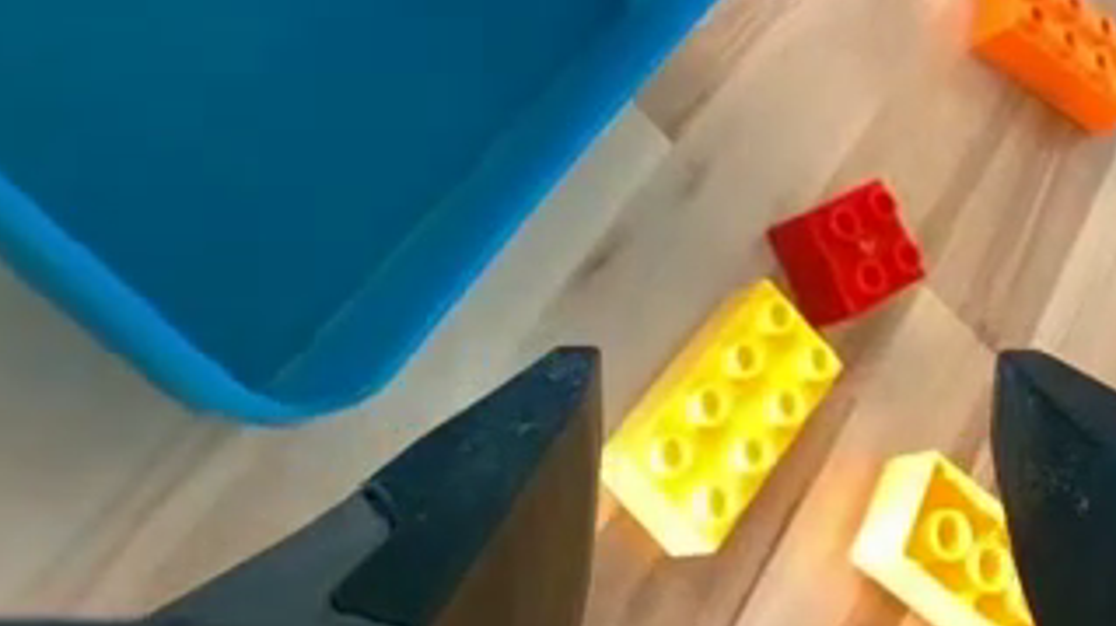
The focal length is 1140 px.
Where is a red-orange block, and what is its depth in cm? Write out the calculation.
Pixel: (1061, 47)
Edge pixels: (1029, 90), (1086, 6)
Span in pixels = √((1086 - 1029)² + (90 - 6)²) = 102 px
Actual span ≈ 3.6 cm
Distance from the camera = focal length × actual span / span in pixels = 1140 × 3.6 / 102 = 40.2 cm
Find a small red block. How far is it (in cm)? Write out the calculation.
Pixel: (851, 257)
Edge pixels: (824, 207), (870, 305)
Span in pixels = √((870 - 824)² + (305 - 207)²) = 108 px
Actual span ≈ 2.9 cm
Distance from the camera = focal length × actual span / span in pixels = 1140 × 2.9 / 108 = 30.6 cm
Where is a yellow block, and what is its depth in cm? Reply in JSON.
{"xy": [935, 533], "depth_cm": 29.7}
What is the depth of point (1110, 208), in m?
0.408
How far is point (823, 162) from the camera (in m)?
0.340
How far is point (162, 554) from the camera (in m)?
0.220
